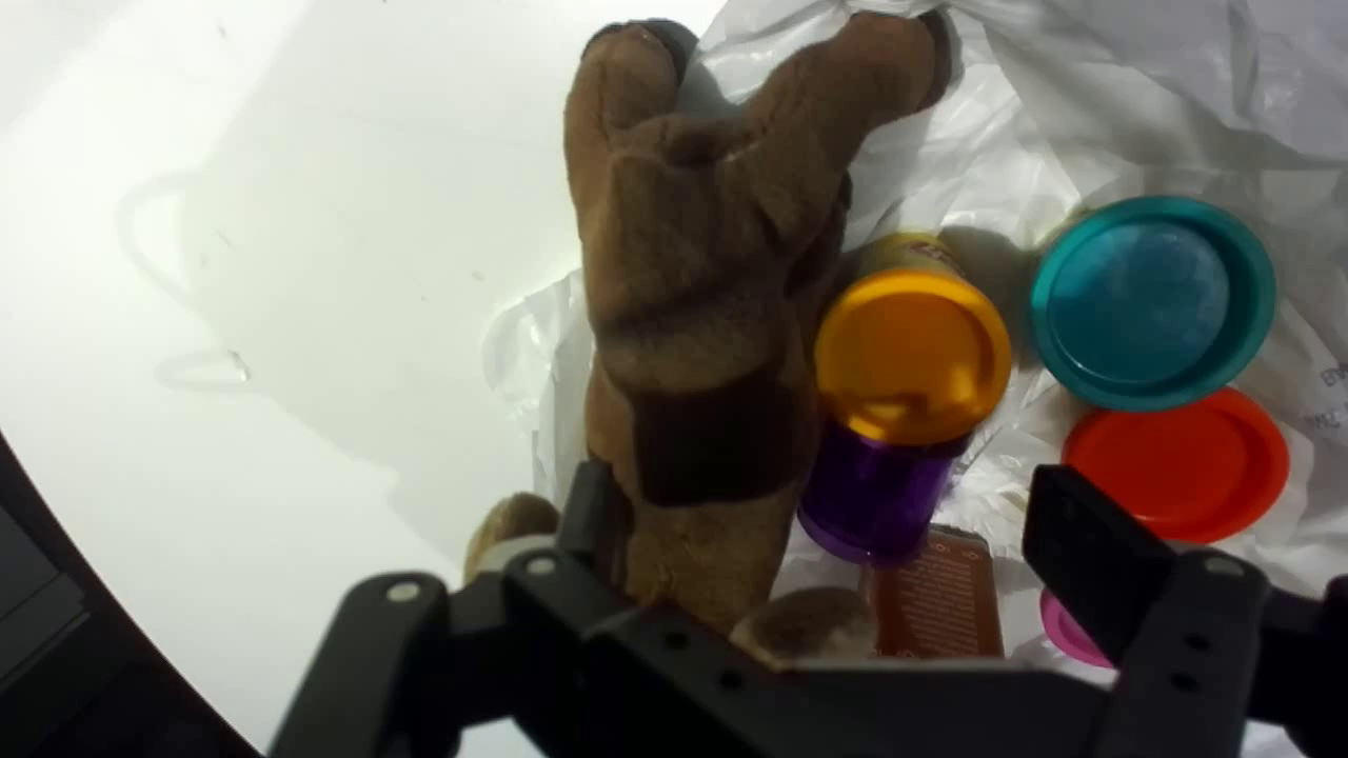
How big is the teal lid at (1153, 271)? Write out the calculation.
Physical size ≈ 5.0 cm
Endpoints: (1153, 197), (1153, 410)
Apparent size = 410 − 197 = 213 px
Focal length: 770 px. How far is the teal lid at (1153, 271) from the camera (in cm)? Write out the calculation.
Depth = focal length × physical size / apparent size = 770 × 5.0 / 213 = 18.1 cm
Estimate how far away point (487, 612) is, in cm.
11.2
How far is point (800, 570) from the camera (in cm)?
30.0
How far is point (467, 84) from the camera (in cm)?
25.5
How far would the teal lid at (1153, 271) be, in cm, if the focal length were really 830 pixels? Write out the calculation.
Depth = focal length × physical size / apparent size = 830 × 5.0 / 213 = 19.5 cm
